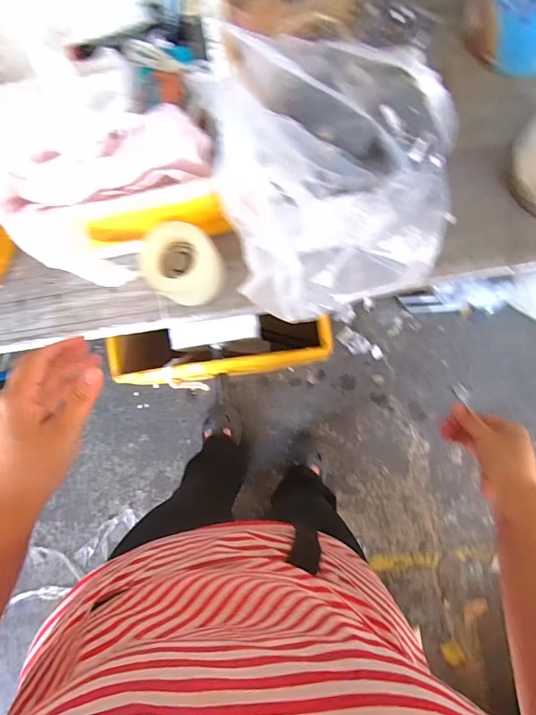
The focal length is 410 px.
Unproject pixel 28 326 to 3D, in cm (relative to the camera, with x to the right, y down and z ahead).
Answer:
(-27.6, -3.5, 47.9)

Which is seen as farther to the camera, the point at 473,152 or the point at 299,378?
the point at 299,378

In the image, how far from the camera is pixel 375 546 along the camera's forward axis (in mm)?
1159

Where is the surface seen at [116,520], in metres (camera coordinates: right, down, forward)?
(-0.456, 0.490, 1.247)

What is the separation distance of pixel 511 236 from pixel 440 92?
6.23 inches

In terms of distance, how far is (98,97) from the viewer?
1.187 ft

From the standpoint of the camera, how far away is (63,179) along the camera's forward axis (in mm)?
363

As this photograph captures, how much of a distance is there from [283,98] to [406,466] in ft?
3.406

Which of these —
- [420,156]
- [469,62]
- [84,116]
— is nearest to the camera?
[84,116]

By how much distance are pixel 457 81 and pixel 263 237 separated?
282 mm

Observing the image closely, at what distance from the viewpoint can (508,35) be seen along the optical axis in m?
0.398

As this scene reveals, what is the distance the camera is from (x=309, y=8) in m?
0.447

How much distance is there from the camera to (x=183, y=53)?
1.418 feet

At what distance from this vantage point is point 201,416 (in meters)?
1.248

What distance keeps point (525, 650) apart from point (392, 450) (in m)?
0.850

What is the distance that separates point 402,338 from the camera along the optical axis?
3.917 ft

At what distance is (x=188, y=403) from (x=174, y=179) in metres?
0.945

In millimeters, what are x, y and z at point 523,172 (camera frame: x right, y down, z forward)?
(252, -182, 409)

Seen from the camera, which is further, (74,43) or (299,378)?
(299,378)

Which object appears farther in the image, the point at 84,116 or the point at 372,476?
the point at 372,476

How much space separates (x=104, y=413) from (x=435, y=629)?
1123mm

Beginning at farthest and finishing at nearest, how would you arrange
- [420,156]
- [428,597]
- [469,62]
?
[428,597], [469,62], [420,156]

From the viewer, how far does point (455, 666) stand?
111.2 centimetres
